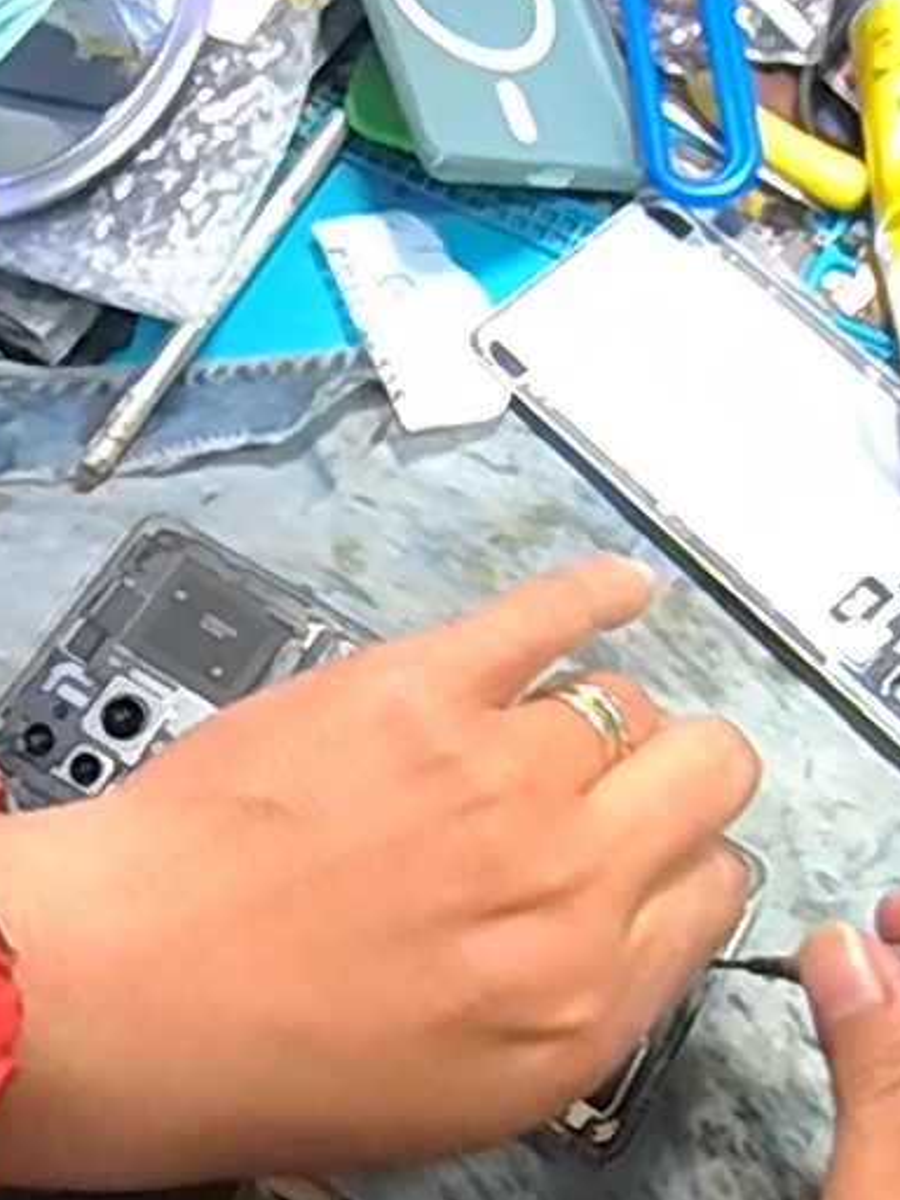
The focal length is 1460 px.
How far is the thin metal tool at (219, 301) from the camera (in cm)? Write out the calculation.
Opposite edges: (345, 114), (79, 486)
Real size across the line of sight ≈ 11.6 cm
Size in the image = √((345 − 79)² + (486 − 114)²) = 457 px
Distance from the camera = focal length × real size / size in the image = 1460 × 11.6 / 457 = 37.1 cm
